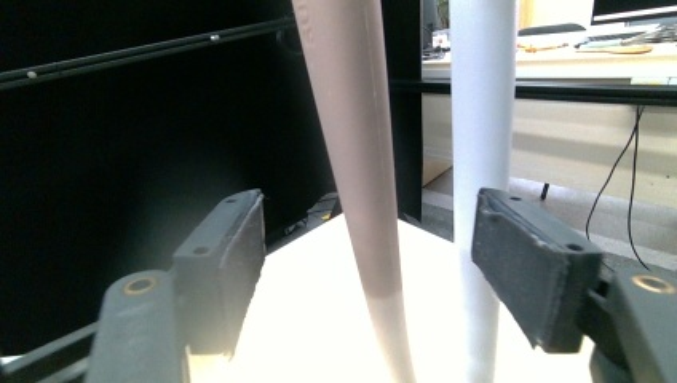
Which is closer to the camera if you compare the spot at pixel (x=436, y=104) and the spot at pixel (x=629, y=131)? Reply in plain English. It's the spot at pixel (x=629, y=131).
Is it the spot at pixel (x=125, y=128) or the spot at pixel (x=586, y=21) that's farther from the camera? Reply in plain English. That's the spot at pixel (x=586, y=21).
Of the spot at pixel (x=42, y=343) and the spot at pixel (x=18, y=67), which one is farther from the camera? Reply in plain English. The more distant is the spot at pixel (x=42, y=343).
